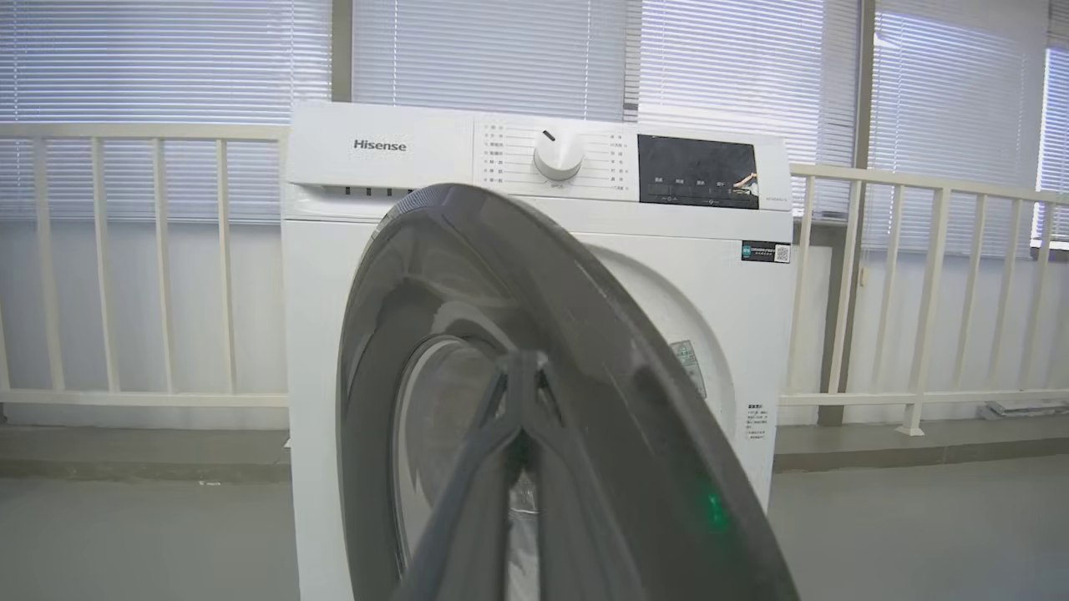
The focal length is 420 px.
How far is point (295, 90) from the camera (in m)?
1.075
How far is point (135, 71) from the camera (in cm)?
103.5
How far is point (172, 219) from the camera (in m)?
1.079
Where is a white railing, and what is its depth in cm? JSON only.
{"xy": [914, 395], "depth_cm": 137.8}
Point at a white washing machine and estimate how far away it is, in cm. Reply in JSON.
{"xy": [655, 193], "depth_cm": 45.8}
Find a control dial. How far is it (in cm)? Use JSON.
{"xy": [558, 148], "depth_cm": 42.9}
